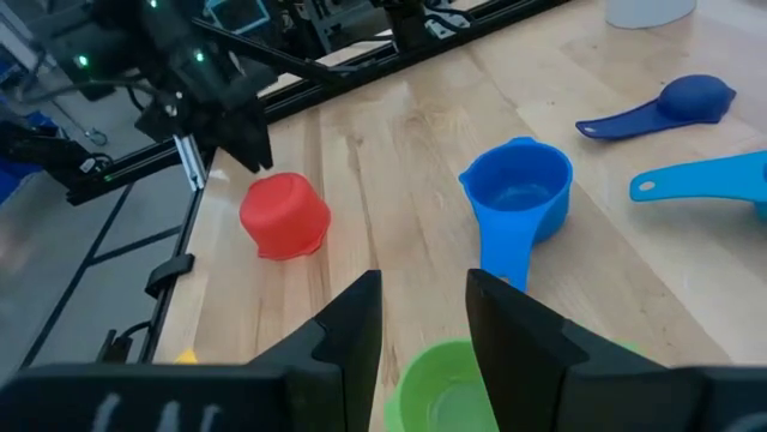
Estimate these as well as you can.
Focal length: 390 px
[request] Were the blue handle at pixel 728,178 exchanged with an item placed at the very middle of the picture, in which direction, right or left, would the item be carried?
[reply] right
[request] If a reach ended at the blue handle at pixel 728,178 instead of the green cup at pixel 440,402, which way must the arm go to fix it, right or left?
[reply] left
